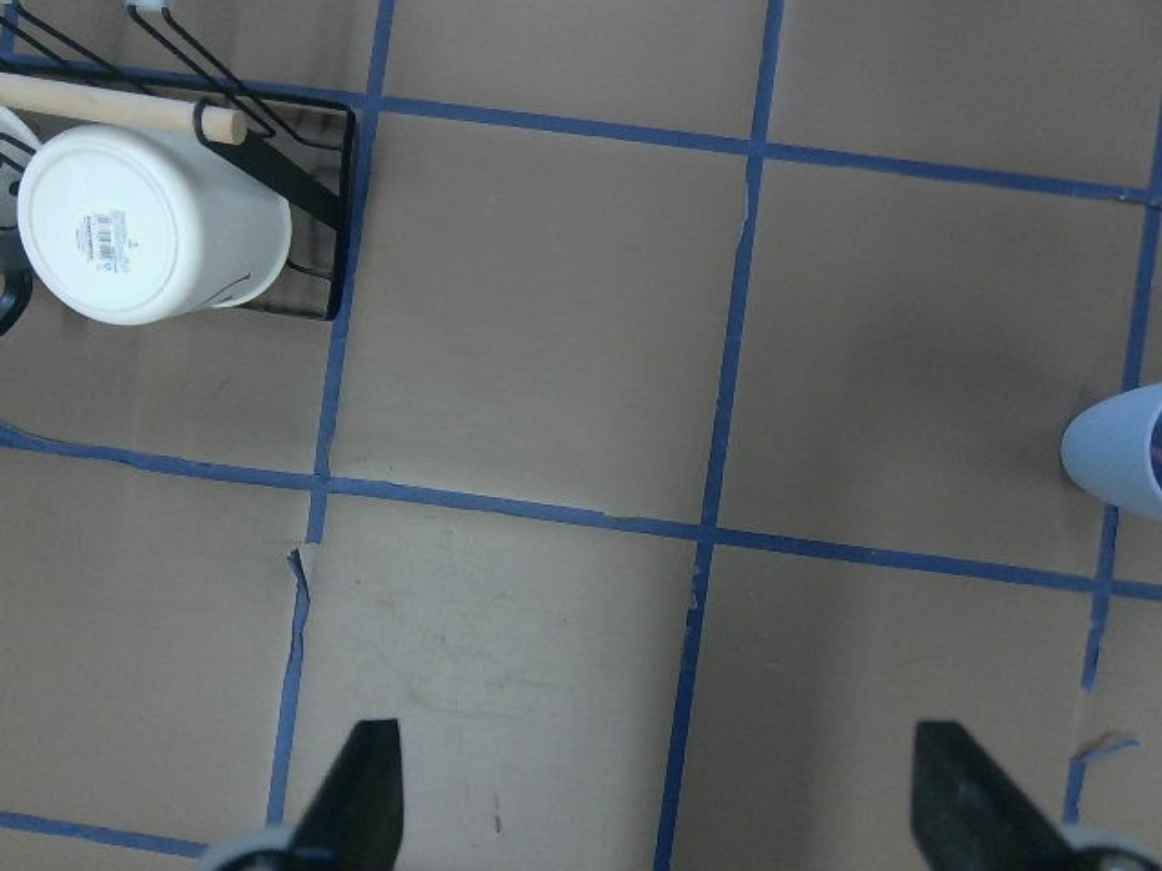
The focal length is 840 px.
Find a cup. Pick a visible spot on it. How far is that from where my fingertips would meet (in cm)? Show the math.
Where the fingertips would meet: at (651, 740), depth ≈ 16.0 cm
Cup: at (1117, 452), depth ≈ 43.5 cm
Ahead = object depth − fingertip depth = 43.5 − 16.0 = 27.5 cm
Right of the fingertips ≈ 26.3 cm
Down from the fingertips ≈ -5.0 cm
Distance = √(ahead² + right² + down²) = √(27.5² + 26.3² + (-5.0)²) = 38.4 cm
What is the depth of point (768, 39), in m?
0.513
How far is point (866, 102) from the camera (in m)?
0.511
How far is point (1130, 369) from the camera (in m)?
0.506
